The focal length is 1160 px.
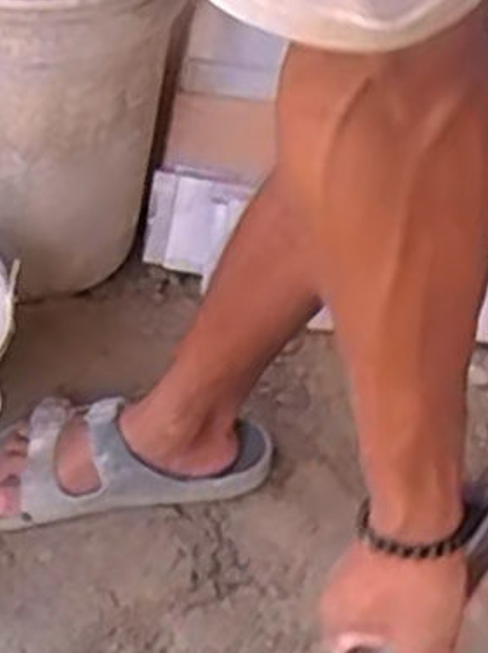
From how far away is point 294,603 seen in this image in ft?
3.331

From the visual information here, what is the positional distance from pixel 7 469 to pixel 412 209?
66.4cm

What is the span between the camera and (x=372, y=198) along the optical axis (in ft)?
1.543

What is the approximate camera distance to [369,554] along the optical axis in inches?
24.30

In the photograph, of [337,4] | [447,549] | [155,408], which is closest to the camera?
[337,4]

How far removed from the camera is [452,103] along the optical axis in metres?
0.457

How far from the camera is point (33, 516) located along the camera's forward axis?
1.036m

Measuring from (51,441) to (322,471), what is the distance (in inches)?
10.05

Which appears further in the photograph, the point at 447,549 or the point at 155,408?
the point at 155,408

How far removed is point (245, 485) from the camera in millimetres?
1068

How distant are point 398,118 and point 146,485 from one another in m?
0.635

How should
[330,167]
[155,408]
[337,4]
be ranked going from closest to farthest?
[337,4]
[330,167]
[155,408]

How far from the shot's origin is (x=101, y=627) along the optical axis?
101.0 centimetres

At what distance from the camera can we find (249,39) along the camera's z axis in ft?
4.401

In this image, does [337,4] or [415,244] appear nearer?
[337,4]

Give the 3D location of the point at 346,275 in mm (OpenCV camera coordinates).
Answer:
(42, -21, 489)

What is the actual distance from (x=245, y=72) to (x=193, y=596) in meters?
0.625

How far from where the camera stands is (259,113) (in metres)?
1.335

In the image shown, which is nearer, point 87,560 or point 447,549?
point 447,549

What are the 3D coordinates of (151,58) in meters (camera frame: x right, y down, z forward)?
(-0.090, -0.262, 1.129)

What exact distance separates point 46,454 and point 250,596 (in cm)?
22.0

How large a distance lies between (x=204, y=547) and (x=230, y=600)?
0.168ft

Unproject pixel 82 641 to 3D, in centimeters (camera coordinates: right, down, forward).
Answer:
(-14.1, 27.5, 100.9)
